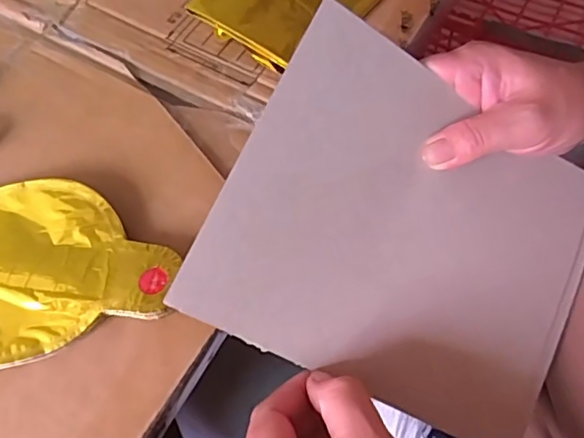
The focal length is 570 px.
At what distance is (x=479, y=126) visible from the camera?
0.292 metres

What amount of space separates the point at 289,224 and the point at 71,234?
140 mm

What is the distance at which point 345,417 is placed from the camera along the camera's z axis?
247mm

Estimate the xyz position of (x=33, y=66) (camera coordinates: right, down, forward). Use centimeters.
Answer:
(-19.1, -11.3, 41.2)

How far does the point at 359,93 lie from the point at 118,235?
15.9 cm

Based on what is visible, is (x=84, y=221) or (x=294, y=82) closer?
(x=294, y=82)

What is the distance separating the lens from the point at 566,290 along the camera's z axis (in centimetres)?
32.2

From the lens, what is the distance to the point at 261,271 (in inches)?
10.77

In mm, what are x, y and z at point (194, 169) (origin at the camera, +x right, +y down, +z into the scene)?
(-63, -32, 363)

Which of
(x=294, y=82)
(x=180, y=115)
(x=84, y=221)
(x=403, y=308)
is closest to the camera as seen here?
(x=294, y=82)

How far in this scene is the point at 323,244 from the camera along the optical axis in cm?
28.4

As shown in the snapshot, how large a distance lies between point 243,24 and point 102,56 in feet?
0.353

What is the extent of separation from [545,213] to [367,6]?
0.683 feet

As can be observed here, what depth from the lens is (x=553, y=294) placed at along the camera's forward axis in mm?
321

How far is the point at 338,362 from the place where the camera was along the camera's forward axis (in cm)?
28.8

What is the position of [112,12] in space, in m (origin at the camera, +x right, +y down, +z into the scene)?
(-0.141, -0.162, 0.435)

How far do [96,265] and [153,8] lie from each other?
0.219 metres

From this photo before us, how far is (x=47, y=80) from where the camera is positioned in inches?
15.89

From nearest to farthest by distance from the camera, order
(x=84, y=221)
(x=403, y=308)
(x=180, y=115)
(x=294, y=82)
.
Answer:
(x=294, y=82)
(x=403, y=308)
(x=84, y=221)
(x=180, y=115)

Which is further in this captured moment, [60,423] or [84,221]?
[84,221]

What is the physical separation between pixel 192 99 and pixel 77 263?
14.1cm

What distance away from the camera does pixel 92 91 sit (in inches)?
15.58
